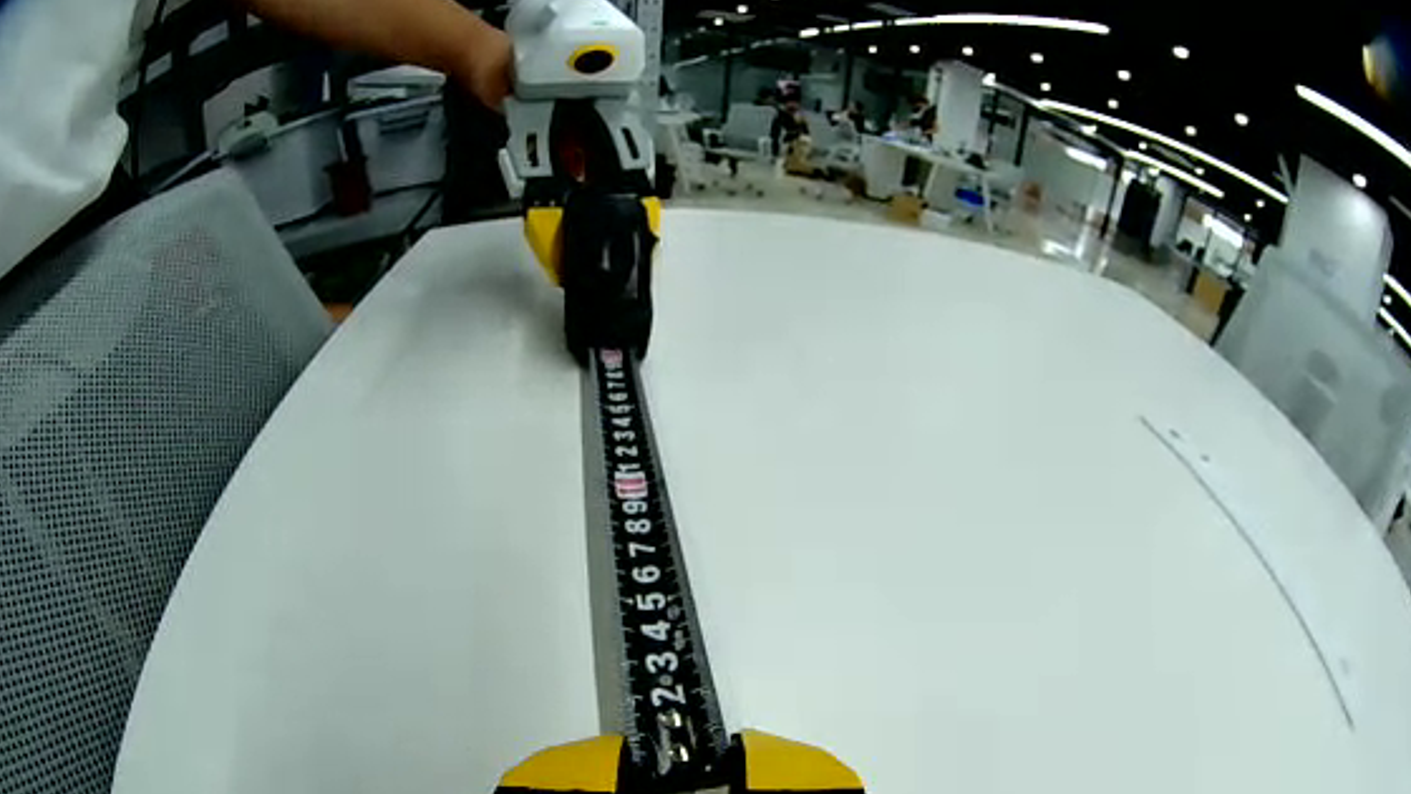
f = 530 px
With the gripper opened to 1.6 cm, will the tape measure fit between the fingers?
no
